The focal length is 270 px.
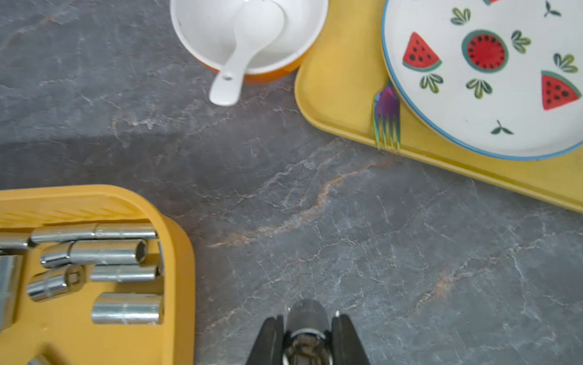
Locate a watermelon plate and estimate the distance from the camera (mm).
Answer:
(503, 48), 235 mm

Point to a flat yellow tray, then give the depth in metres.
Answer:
(346, 70), 0.246 metres

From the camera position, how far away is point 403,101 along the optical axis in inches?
9.32

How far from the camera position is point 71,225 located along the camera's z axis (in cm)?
22.3

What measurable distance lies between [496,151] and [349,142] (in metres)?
0.115

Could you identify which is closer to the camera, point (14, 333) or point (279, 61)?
point (279, 61)

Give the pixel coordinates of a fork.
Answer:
(386, 112)

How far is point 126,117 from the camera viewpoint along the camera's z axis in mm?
250

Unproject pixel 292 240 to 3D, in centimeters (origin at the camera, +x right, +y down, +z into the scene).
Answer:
(0.1, 4.3, 22.2)

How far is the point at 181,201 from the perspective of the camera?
23.3cm

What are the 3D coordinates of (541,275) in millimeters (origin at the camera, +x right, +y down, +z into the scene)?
(197, 68, 207)

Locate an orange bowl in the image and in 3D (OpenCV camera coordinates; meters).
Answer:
(249, 2), at (-0.038, -0.151, 0.245)

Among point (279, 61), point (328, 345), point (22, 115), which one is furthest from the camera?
point (22, 115)

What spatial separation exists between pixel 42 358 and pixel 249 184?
0.180m

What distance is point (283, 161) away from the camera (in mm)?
236

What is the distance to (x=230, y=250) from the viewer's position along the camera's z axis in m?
0.223

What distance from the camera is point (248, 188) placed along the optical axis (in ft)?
0.762

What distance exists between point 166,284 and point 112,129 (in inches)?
6.25

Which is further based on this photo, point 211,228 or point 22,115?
point 22,115

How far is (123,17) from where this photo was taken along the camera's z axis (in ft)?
0.891

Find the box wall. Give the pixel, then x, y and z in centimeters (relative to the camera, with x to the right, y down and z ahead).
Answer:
(179, 290), at (-6.4, 5.8, 16.4)

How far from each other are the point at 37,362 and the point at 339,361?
9.30 inches
